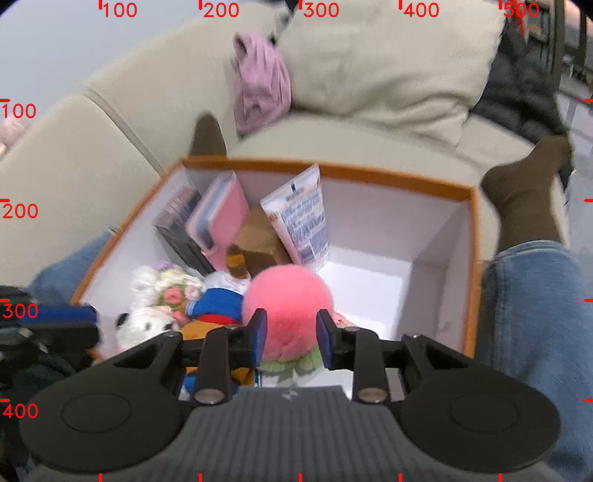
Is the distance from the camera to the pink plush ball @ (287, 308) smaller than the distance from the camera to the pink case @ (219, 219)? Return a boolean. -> true
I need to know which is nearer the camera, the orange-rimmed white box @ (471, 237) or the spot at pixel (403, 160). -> the orange-rimmed white box @ (471, 237)
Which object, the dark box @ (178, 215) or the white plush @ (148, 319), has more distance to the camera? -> the dark box
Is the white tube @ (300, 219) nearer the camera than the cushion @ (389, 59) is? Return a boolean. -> true
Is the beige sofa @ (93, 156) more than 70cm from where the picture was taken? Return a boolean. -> false
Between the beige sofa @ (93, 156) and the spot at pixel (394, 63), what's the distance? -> around 52.1cm
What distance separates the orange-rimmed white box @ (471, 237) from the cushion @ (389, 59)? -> around 36.6cm
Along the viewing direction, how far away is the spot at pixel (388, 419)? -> around 4.4cm
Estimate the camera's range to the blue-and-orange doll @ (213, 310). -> around 23.7cm
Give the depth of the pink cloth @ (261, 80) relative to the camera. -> around 45.7cm
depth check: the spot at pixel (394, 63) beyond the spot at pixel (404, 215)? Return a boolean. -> true
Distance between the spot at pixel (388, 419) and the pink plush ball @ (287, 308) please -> around 17.1cm
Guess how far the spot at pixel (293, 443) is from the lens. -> around 4.0cm
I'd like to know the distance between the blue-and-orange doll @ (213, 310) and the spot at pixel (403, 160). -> around 32.2cm
